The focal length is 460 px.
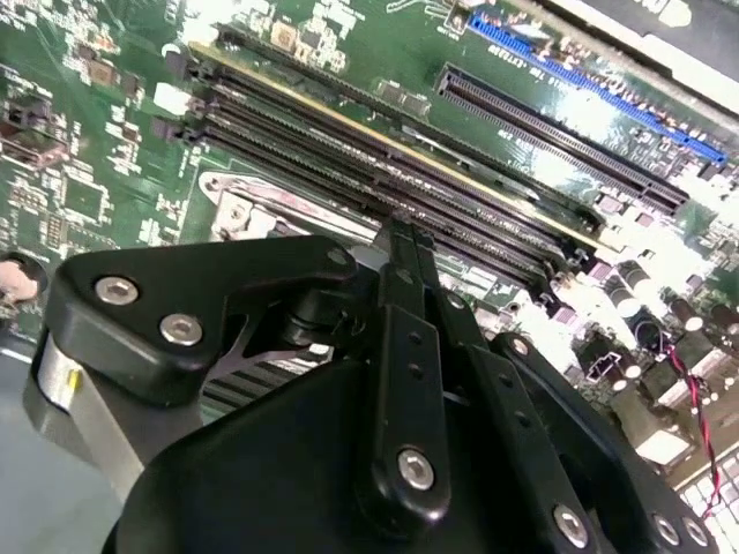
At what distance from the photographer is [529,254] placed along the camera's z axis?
0.17 metres

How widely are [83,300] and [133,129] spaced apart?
0.381ft

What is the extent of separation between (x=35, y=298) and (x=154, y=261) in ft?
0.53

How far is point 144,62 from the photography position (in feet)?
0.49

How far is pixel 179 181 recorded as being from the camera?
0.17 m

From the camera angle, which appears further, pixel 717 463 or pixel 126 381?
pixel 717 463

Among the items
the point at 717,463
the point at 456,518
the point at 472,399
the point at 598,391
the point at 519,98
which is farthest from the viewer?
the point at 598,391

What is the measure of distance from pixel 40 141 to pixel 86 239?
4.1 cm

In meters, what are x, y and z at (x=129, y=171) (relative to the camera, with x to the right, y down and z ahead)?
(-0.088, -0.038, 0.169)

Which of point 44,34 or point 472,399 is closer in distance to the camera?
point 472,399

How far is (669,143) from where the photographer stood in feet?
0.48

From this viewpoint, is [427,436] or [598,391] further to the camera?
[598,391]

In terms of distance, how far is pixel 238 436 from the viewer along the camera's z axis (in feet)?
0.20

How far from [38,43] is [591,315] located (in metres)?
0.22

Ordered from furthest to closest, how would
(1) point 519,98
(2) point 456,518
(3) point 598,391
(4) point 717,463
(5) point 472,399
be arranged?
(3) point 598,391 → (4) point 717,463 → (1) point 519,98 → (5) point 472,399 → (2) point 456,518

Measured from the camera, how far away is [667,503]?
0.08 m

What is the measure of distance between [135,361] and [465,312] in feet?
0.27

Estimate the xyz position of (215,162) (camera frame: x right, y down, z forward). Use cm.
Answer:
(-5.5, -4.0, 16.4)

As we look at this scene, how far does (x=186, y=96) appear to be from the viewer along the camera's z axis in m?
0.14

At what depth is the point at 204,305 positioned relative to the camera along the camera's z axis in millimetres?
78

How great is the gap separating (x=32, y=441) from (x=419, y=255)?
17.7cm

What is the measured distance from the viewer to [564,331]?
0.19 meters

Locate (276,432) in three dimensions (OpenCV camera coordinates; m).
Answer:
(-0.013, 0.023, 0.066)
